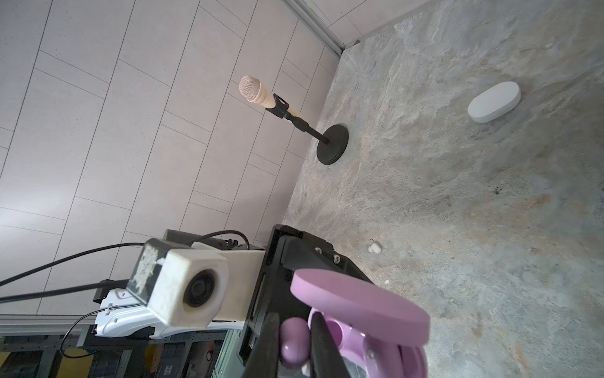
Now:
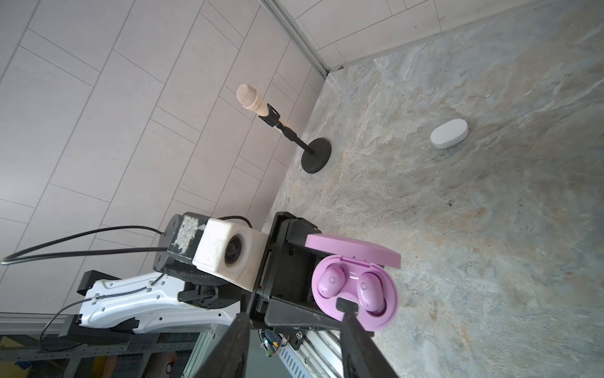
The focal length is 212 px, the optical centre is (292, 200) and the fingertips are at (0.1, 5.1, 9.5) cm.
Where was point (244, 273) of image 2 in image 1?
[222, 311]
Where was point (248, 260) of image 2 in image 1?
[224, 296]
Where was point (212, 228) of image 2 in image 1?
[170, 265]
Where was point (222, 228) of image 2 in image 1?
[180, 265]
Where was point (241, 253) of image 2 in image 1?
[214, 290]
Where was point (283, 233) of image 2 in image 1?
[279, 254]
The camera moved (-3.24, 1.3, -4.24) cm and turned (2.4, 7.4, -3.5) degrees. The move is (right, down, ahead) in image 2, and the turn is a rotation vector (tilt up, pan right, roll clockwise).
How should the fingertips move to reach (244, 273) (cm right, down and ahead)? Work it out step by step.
Match in image 1: (222, 311)
Lens distortion: small
With the camera's turn undone = (222, 311) rotated by (-2.4, -7.4, 3.5) degrees = (180, 324)
Disparity in x = 180 - 244 = -64 px
Pixels from centre = 180 - 292 = -112 px
Depth = (focal length * move right - pixels from centre * move ahead) / disparity = (212 * (-3.24) - (-112) * (-4.24)) / (-64) = (-686.88 - 474.88) / (-64) = -1161.76 / (-64) = 18.2 cm
Right of the camera ~ -4.1 cm
Down from the camera ~ 5.8 cm
From the fingertips = (right, down, depth) - fingertips = (-4.1, 5.8, 18.2) - (0.1, 5.1, 9.5) = (-4.2, 0.7, 8.7) cm
Would the fingertips close on that exact spot? no
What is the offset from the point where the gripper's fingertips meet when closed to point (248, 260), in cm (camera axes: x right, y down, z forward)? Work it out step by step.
Match in image 1: (224, 296)
Lens distortion: small
With the camera's turn undone = (224, 296) rotated by (-2.4, -7.4, 3.5) degrees = (184, 307)
Disparity in x = 184 - 248 = -64 px
Pixels from centre = 184 - 292 = -108 px
Depth = (focal length * move right - pixels from centre * move ahead) / disparity = (212 * (-3.24) - (-108) * (-4.24)) / (-64) = (-686.88 - 457.92) / (-64) = -1144.8 / (-64) = 17.9 cm
Right of the camera ~ -3.7 cm
Down from the camera ~ 4.7 cm
From the fingertips = (right, down, depth) - fingertips = (-3.7, 4.7, 17.9) - (0.1, 5.1, 9.5) = (-3.8, -0.4, 8.4) cm
Would the fingertips close on that exact spot? no
